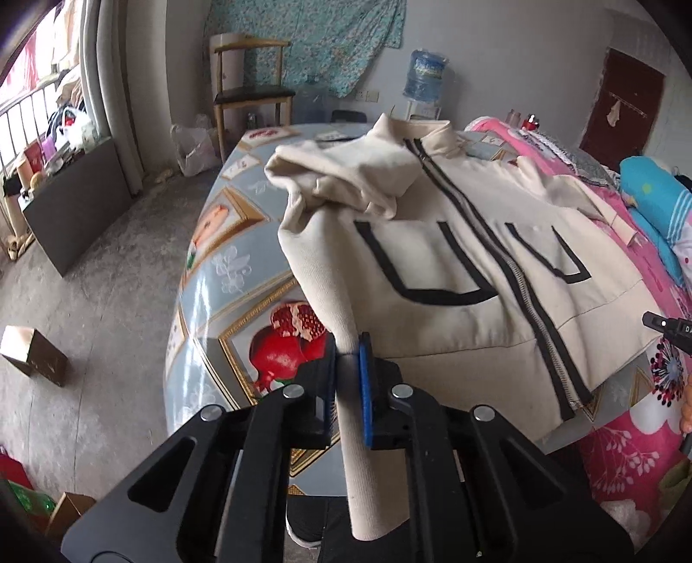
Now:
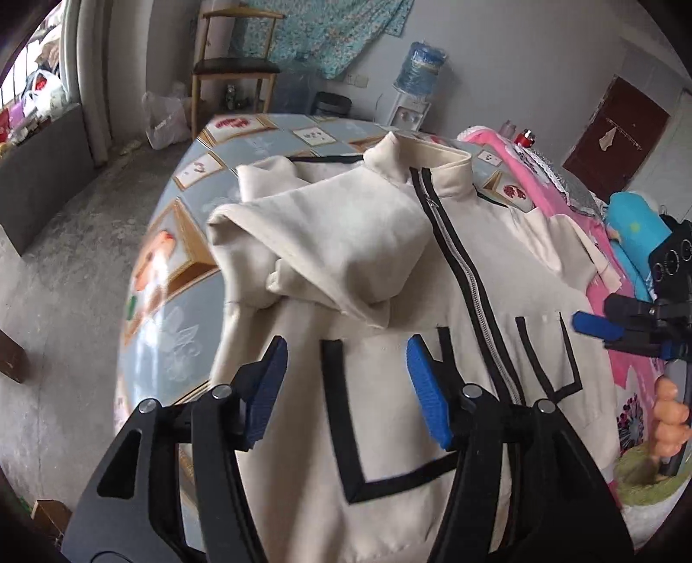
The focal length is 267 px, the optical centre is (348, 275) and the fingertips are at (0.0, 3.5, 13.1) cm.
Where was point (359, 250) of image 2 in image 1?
[367, 163]
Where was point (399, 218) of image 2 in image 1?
[393, 154]
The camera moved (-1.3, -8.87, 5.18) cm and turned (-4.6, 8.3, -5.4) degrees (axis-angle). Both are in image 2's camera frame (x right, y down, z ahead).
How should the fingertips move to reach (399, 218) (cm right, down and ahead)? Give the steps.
In image 1: (393, 154)
Lens distortion: too large to triangulate
Depth by eye: about 22.1 cm
Right of the camera: about 4.4 cm
Down from the camera: about -4.9 cm
Offset = (right, down, depth) - fingertips = (4.4, -4.9, 22.1) - (0.0, 3.5, 13.1) = (4.4, -8.4, 9.0) cm
Would the fingertips close on that exact spot? no
